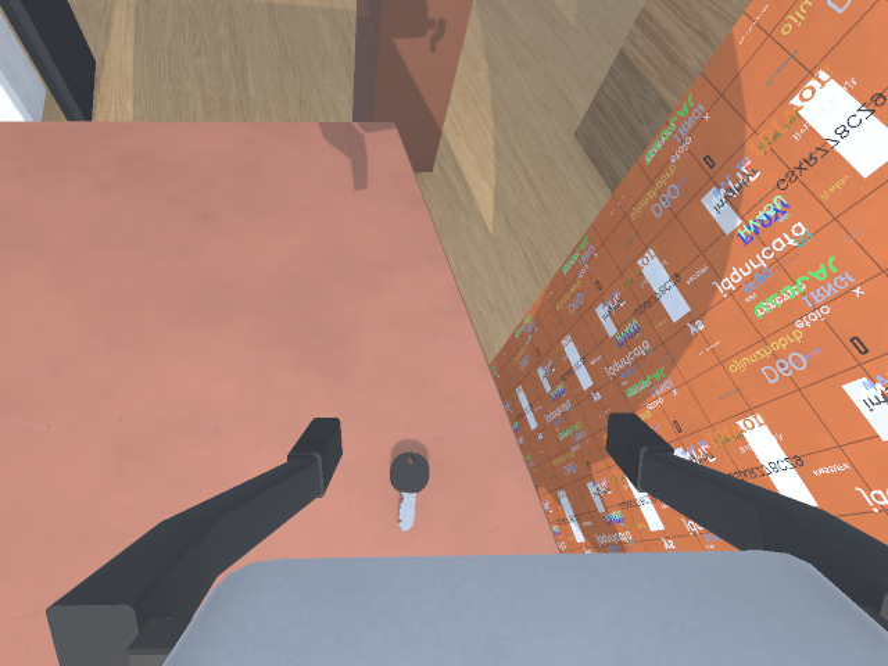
Tell me whether the key at (408, 484) is left or right of the end effector. -> left
How much should the end effector move right or left, up or down, and forward or back to get to the spot at (280, 212)? (in centimetres) -> 12.5 to the left / 8.1 up / 18.7 forward
Out of the spot at (849, 376) and the spot at (328, 529), which is closer to the end effector? -> spot at (328, 529)
How should the TCP move vertically in its camera image, up or down, to point straight at the key at (408, 484)? -> down
Would moving the gripper 4.4 cm in its pointing direction leave it still before the key at (408, 484)? Write 1 for yes and 0 for no. -> 1
